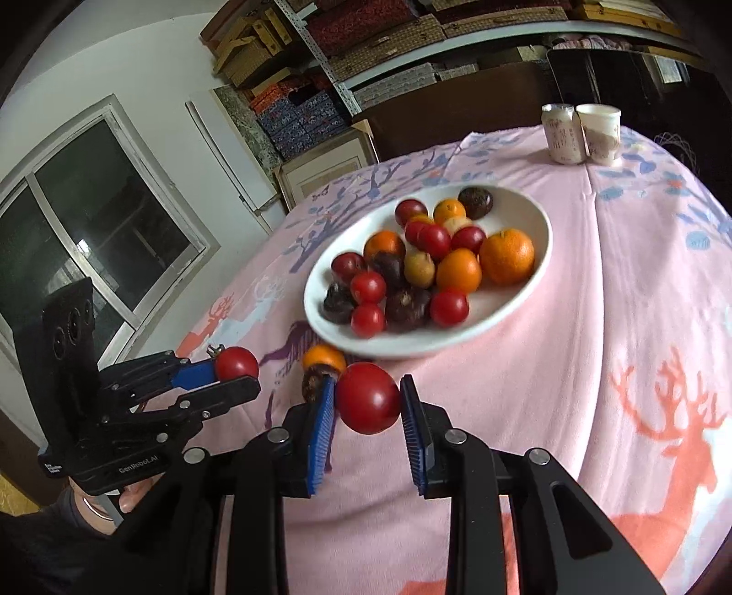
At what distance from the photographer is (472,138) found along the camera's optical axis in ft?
1.72

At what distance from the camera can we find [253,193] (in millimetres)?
1427

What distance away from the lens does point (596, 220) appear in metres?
0.21

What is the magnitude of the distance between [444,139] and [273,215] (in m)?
1.06

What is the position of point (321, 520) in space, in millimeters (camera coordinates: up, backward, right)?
(-143, -153, -32)

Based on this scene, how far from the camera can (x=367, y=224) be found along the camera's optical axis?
363 mm

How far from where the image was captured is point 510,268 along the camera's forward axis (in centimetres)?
19.1

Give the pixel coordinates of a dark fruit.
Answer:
[314,385]

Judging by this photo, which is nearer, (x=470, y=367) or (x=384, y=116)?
(x=470, y=367)

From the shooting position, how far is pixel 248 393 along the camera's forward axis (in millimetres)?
157

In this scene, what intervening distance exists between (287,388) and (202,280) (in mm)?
1241

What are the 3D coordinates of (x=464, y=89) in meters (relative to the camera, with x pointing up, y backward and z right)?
(0.887, -0.816, 0.383)

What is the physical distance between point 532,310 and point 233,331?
396 mm

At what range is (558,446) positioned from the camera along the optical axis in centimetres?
12.0

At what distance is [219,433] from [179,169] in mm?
1427

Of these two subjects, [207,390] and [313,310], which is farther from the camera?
[313,310]

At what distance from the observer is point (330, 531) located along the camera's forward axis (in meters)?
0.14

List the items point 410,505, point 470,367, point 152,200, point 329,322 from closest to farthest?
1. point 410,505
2. point 470,367
3. point 329,322
4. point 152,200
